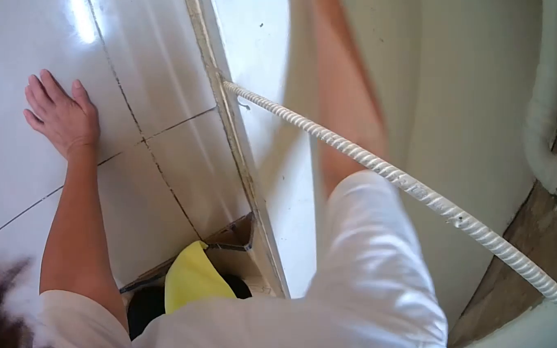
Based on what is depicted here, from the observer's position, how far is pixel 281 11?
310 mm

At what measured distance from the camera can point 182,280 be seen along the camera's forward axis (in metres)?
0.461

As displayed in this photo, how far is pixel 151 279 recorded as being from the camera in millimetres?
531

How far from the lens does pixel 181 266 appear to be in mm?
483

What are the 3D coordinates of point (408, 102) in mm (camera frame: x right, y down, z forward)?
(418, -215, 701)

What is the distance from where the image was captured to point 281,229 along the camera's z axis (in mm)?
574

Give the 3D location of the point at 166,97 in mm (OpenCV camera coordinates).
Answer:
(-184, -127, 375)

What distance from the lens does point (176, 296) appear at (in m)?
0.439

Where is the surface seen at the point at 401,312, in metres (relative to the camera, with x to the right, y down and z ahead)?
(0.092, 0.103, 0.149)

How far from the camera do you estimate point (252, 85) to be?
1.133 feet

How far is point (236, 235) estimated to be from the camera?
2.098 ft

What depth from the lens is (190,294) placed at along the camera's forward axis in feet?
1.446
